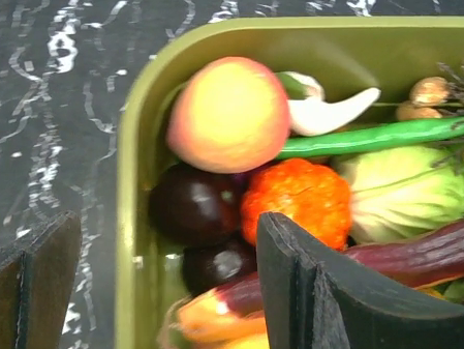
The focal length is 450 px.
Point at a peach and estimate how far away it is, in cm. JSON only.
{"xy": [228, 127], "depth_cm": 25.8}
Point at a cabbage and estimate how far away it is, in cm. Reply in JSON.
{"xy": [408, 195], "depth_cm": 30.7}
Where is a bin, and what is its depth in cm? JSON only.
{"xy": [357, 52], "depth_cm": 29.1}
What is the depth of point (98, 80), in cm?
43.4
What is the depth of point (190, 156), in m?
0.276
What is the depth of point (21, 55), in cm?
43.7
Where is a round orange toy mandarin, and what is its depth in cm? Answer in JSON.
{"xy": [299, 190], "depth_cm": 29.6}
